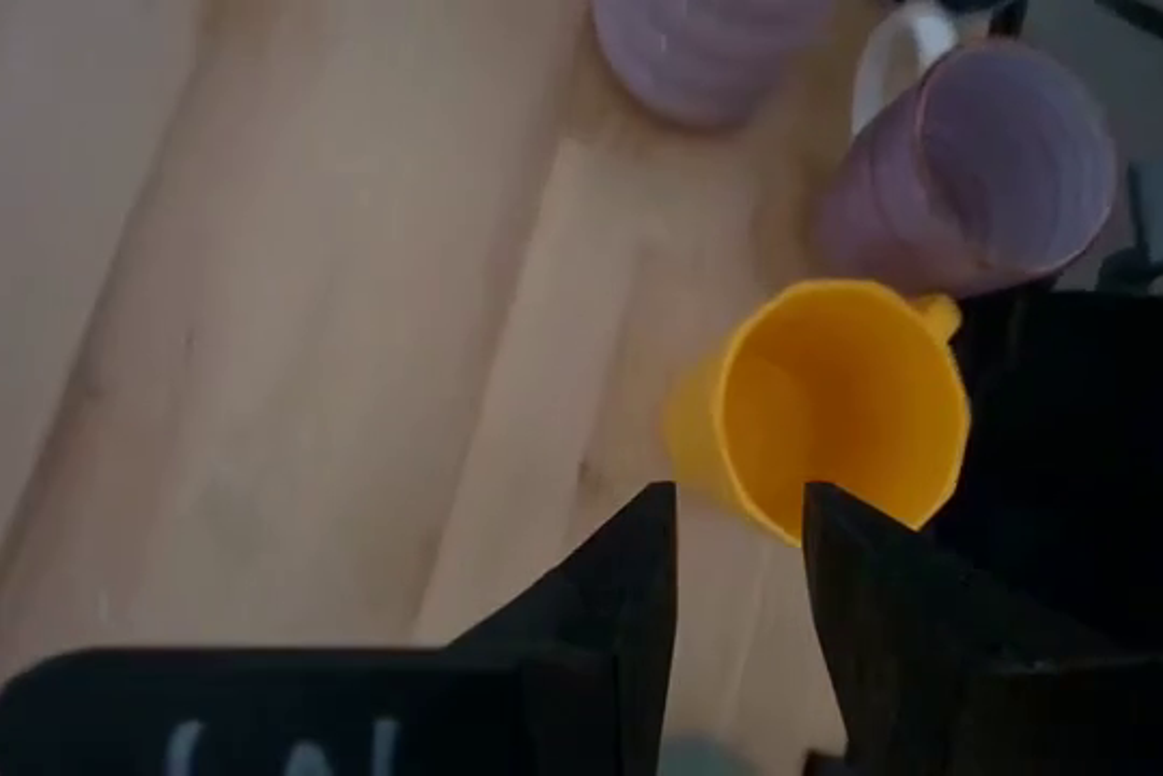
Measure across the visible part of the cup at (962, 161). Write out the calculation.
True span ≈ 10.0 cm
Endpoints: (854, 130), (1112, 204)
Span in the image = √((1112 - 854)² + (204 - 130)²) = 268 px
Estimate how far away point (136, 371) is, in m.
0.250
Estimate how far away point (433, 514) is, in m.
0.279
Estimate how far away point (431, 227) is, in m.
0.284
